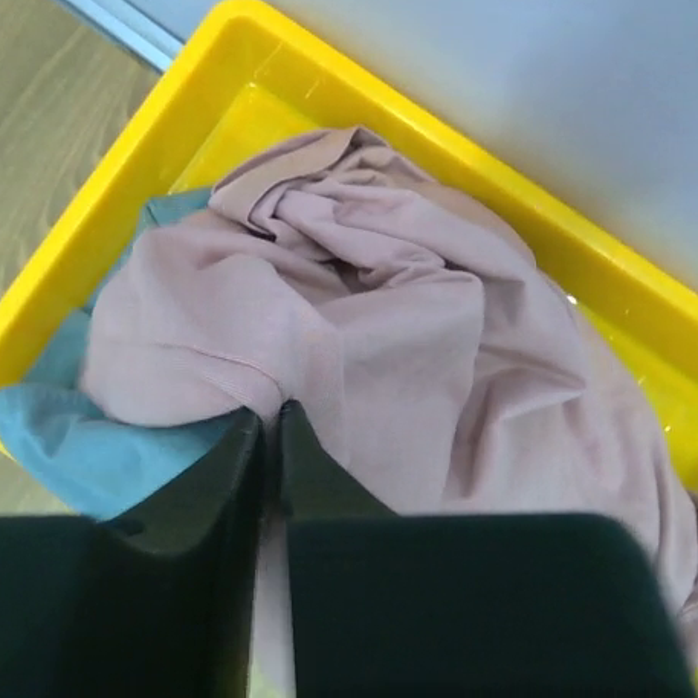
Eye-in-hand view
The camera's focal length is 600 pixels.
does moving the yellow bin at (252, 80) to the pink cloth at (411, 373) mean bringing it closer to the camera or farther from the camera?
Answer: Closer.
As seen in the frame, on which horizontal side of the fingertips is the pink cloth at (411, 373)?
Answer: Right.
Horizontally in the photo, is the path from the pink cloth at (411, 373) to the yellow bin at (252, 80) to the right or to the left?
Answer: Left.
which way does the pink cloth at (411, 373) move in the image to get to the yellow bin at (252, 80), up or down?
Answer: Up.
